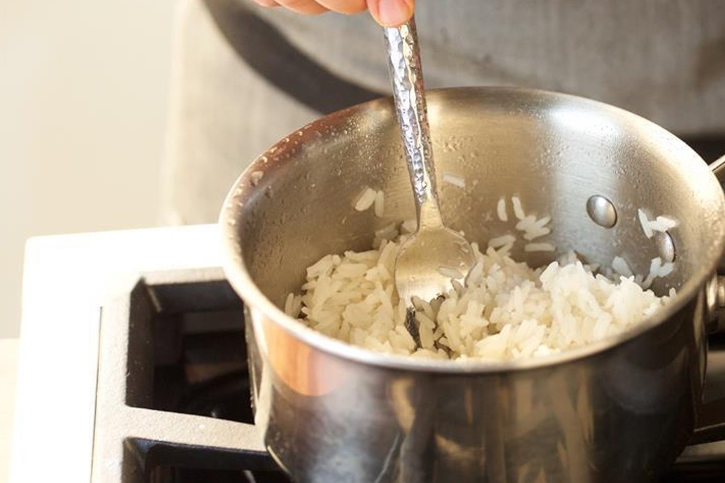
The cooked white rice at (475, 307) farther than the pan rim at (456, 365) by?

That's about 122 mm.

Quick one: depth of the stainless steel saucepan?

That's 559 mm.

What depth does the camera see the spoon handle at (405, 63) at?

Depth: 659 mm.

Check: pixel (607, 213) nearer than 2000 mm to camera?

yes

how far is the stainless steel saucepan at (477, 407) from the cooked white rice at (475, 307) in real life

Estimated: 114 mm.

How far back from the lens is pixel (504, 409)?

Estimated at 561 mm.

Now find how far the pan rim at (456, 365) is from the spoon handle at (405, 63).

Approximately 148 mm.

